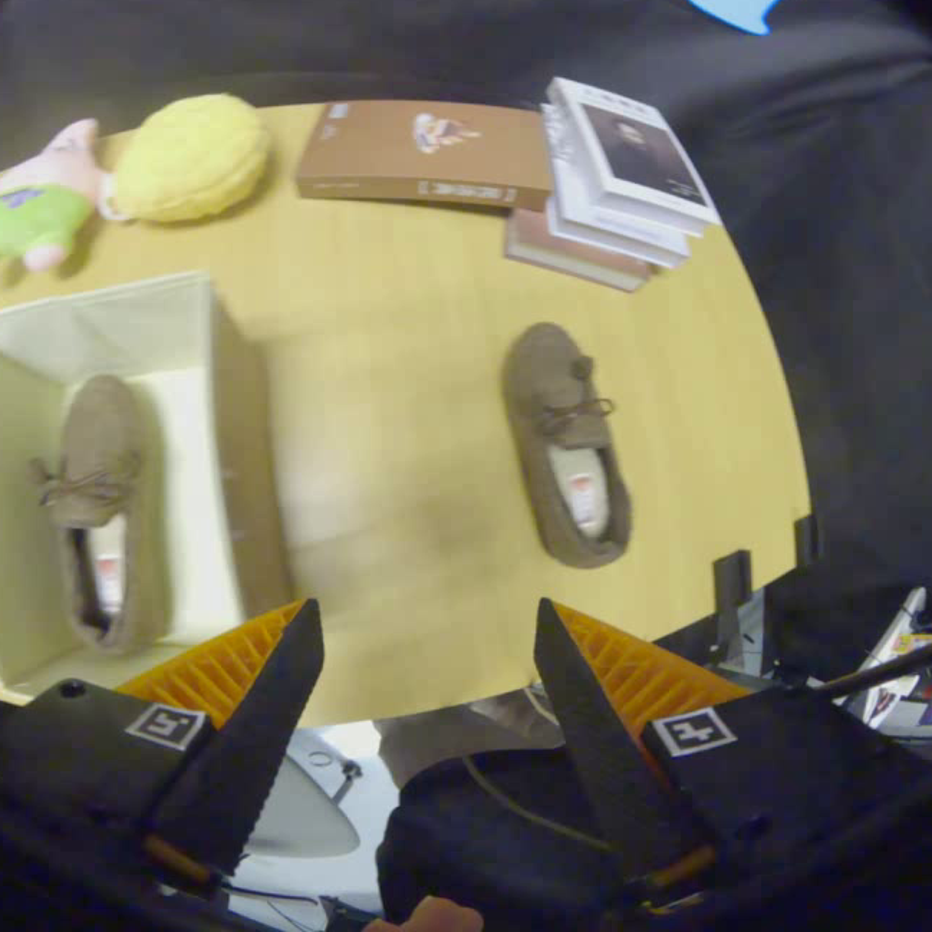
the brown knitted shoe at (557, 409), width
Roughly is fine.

approx. 0.08 meters

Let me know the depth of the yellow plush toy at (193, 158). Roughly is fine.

approx. 0.31 meters

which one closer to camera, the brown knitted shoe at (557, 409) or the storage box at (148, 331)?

the storage box

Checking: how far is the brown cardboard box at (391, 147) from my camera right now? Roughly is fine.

approx. 0.40 meters

